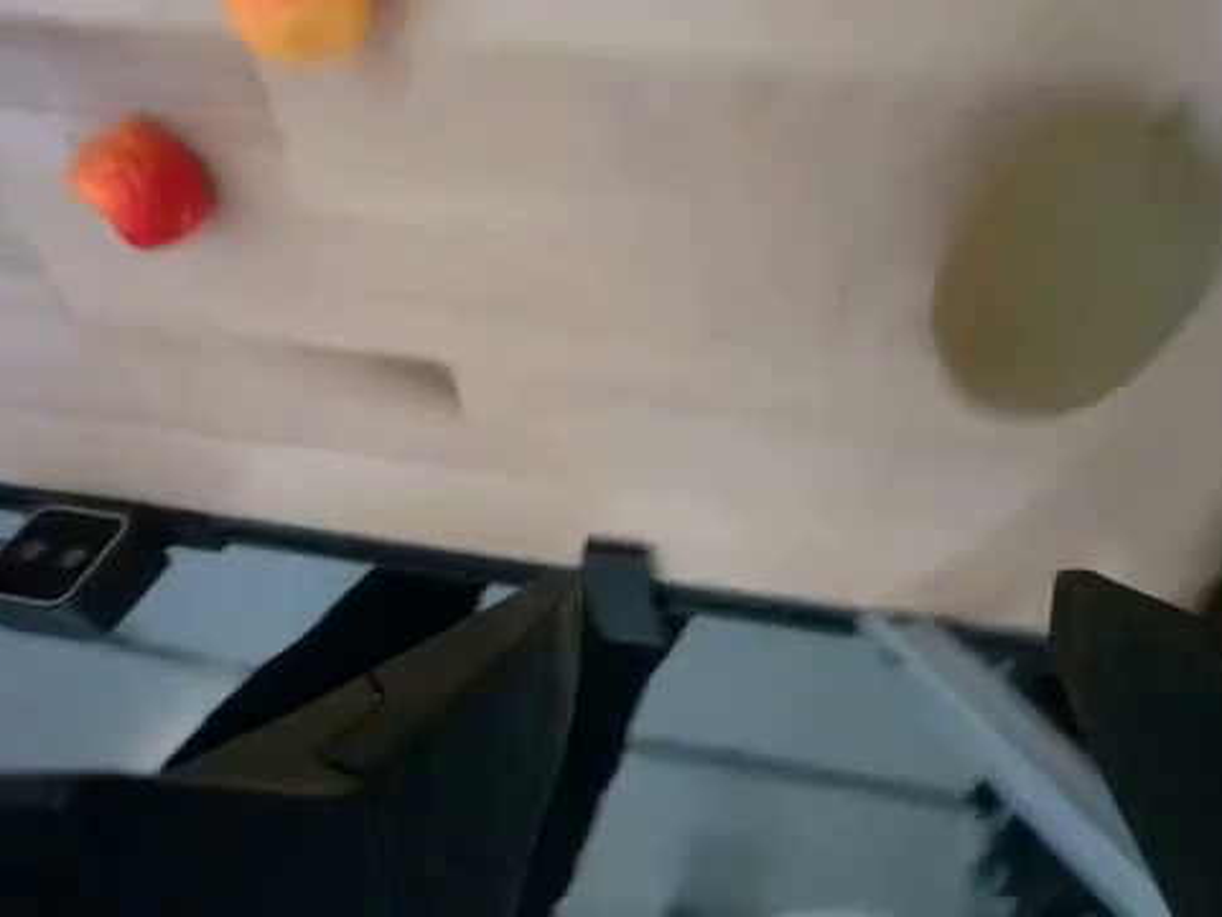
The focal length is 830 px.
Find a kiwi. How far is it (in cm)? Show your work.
Position in the image: (1085, 253)
Endpoints: (955, 383), (1190, 128)
Size in pixels = √((1190 − 955)² + (383 − 128)²) = 347 px
True size ≈ 8.8 cm
Distance from the camera = focal length × true size / size in pixels = 830 × 8.8 / 347 = 21.0 cm
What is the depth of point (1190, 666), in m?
0.078
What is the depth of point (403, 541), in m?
0.359
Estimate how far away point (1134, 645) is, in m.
0.087
